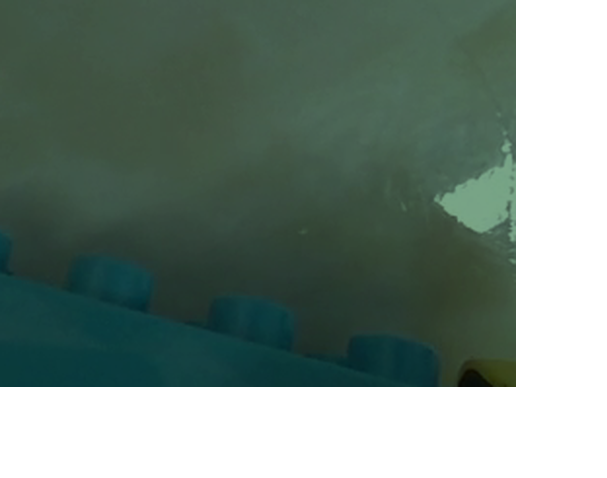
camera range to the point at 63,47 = 9.5 centimetres
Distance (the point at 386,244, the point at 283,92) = 2.4 centimetres
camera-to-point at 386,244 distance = 10.7 centimetres
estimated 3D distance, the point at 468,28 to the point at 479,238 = 2.7 centimetres
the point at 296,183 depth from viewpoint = 10.3 centimetres
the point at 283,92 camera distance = 10.1 centimetres
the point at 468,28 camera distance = 10.3 centimetres
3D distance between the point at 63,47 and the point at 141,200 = 2.3 centimetres
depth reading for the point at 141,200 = 10.0 centimetres
